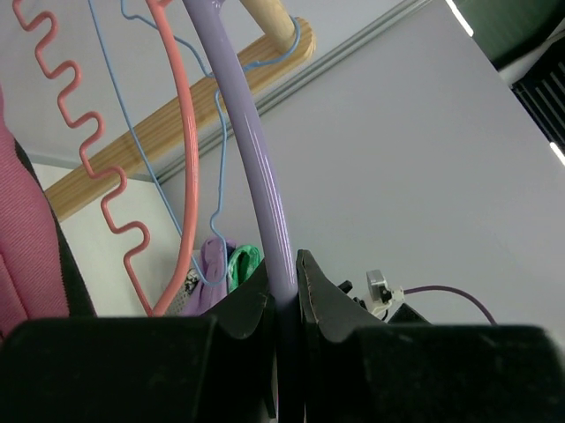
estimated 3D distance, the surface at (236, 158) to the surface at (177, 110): 616 mm
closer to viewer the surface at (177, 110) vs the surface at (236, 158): The surface at (177, 110)
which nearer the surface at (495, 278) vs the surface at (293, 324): The surface at (293, 324)
